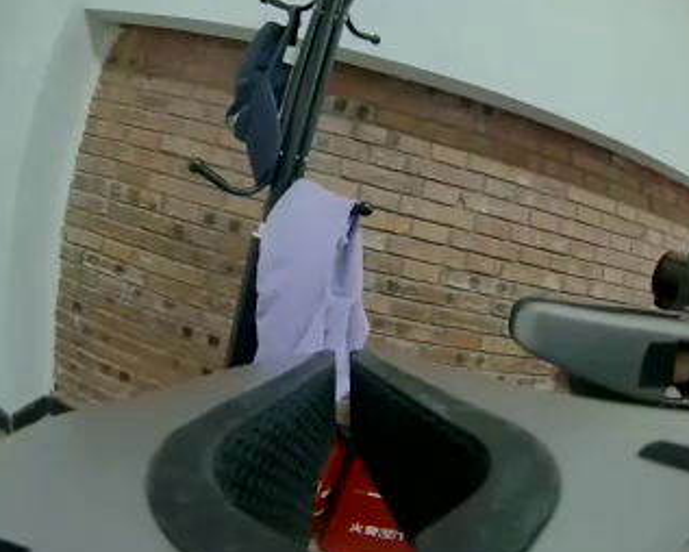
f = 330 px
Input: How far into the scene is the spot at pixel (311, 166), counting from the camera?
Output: Somewhere near 85.8 centimeters.
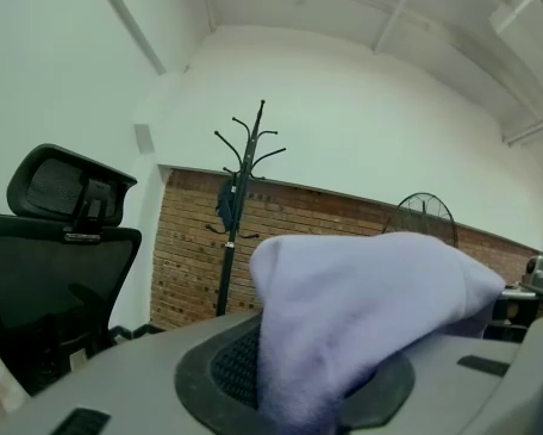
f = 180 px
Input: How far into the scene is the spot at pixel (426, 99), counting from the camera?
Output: Somewhere near 120.1 centimeters.
